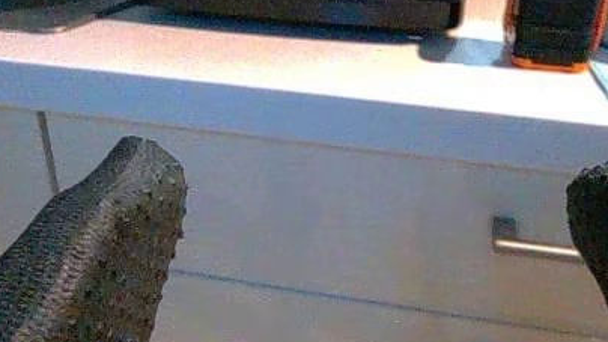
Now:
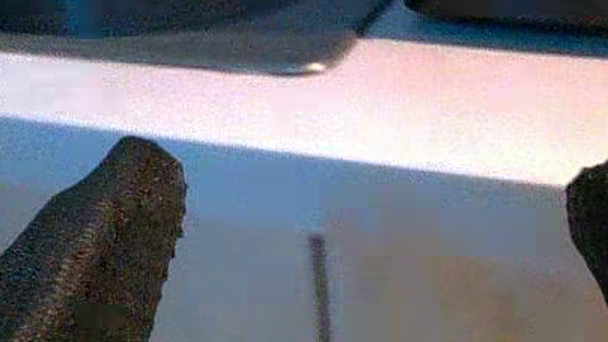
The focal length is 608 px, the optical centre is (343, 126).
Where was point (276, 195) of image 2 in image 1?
[13, 89]
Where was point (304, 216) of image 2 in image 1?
[29, 101]
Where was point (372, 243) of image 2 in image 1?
[66, 116]
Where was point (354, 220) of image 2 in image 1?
[55, 102]
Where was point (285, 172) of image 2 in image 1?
[16, 75]
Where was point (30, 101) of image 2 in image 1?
out of view
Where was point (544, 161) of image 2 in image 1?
[138, 67]
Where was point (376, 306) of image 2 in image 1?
[77, 158]
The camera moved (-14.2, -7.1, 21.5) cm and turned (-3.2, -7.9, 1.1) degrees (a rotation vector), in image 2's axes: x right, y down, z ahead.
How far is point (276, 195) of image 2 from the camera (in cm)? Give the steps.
Match in image 1: (13, 89)
Lens distortion: small
With the camera's turn undone = (13, 89) rotated by (3.2, 7.9, -1.1) degrees = (112, 63)
Parallax in x = 112 - 276 = -164 px
Pixels from centre = 112 - 343 = -231 px
Depth = (focal length * move right - pixels from centre * move ahead) / parallax = (608 * (-14.2) - (-231) * 21.5) / (-164) = (-8633.6 - (-4966.5)) / (-164) = -3667.1 / (-164) = 22.4 cm
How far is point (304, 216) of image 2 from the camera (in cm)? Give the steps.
Match in image 1: (29, 101)
Lens distortion: small
With the camera's turn undone = (29, 101) rotated by (3.2, 7.9, -1.1) degrees = (127, 74)
Parallax in x = 127 - 304 = -177 px
Pixels from centre = 127 - 343 = -216 px
Depth = (focal length * move right - pixels from centre * move ahead) / parallax = (608 * (-14.2) - (-216) * 21.5) / (-177) = (-8633.6 - (-4644)) / (-177) = -3989.6 / (-177) = 22.5 cm
